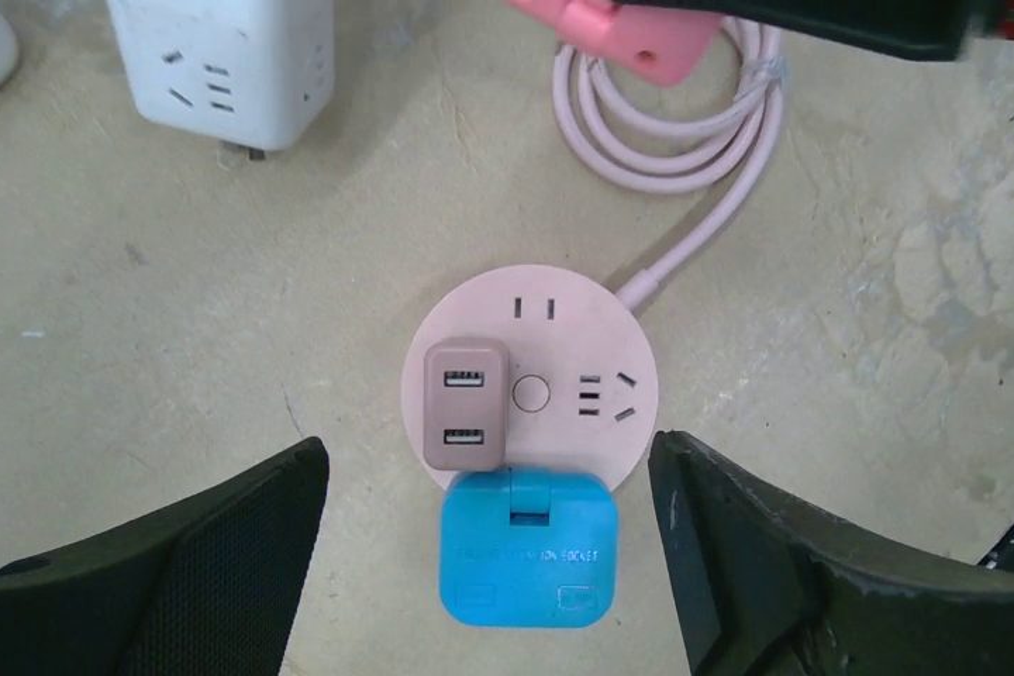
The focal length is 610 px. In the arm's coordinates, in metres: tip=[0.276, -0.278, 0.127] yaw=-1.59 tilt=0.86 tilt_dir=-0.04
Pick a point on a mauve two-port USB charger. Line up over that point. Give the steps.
Mauve two-port USB charger: at (465, 404)
Going straight down, the gripper lands at: (500, 423)
Offset right in the image ~ -0.011 m
Offset up in the image ~ 0.006 m
Image right, in the arm's axes = (cos(yaw), sin(yaw)) = (cos(-1.59), sin(-1.59)) = (-0.019, -1.000)
Image up, in the arm's axes = (-sin(yaw), cos(yaw)) = (1.000, -0.019)
Move = offset right * image right + offset up * image up = -0.011 * (-0.019, -1.000) + 0.006 * (1.000, -0.019) = (0.006, 0.011) m
Target = tip + move = (0.276, -0.278) + (0.006, 0.011) = (0.282, -0.267) m
Length of the move = sqrt(0.006**2 + 0.011**2) = 0.013 m
Lined up already (within 0.02 m)? 0.013 < 0.02, so yes
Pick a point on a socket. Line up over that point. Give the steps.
Socket: at (533, 369)
Going straight down, the gripper lands at: (500, 423)
Offset right in the image ~ 0.012 m
Offset up in the image ~ 0.016 m
Image right, in the arm's axes = (cos(yaw), sin(yaw)) = (cos(-1.59), sin(-1.59)) = (-0.019, -1.000)
Image up, in the arm's axes = (-sin(yaw), cos(yaw)) = (1.000, -0.019)
Move = offset right * image right + offset up * image up = 0.012 * (-0.019, -1.000) + 0.016 * (1.000, -0.019) = (0.016, -0.012) m
Target = tip + move = (0.276, -0.278) + (0.016, -0.012) = (0.292, -0.290) m
Length of the move = sqrt(0.016**2 + (-0.012)**2) = 0.02000 m
Lined up already (within 0.02 m)? 0.02000 >= 0.02, so no
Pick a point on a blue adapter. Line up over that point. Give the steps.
Blue adapter: at (530, 552)
Going straight down, the gripper lands at: (500, 423)
Offset right in the image ~ 0.011 m
Offset up in the image ~ -0.050 m
Image right, in the arm's axes = (cos(yaw), sin(yaw)) = (cos(-1.59), sin(-1.59)) = (-0.019, -1.000)
Image up, in the arm's axes = (-sin(yaw), cos(yaw)) = (1.000, -0.019)
Move = offset right * image right + offset up * image up = 0.011 * (-0.019, -1.000) + (-0.050) * (1.000, -0.019) = (-0.050, -0.010) m
Target = tip + move = (0.276, -0.278) + (-0.050, -0.010) = (0.226, -0.288) m
Length of the move = sqrt((-0.050)**2 + (-0.010)**2) = 0.051 m
Lined up already (within 0.02 m)? 0.051 >= 0.02, so no
